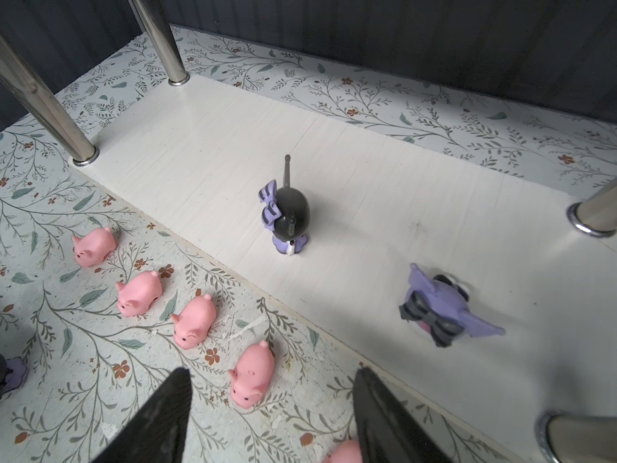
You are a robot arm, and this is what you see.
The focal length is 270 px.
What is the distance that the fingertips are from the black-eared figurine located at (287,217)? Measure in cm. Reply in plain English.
It measures 10.1 cm.
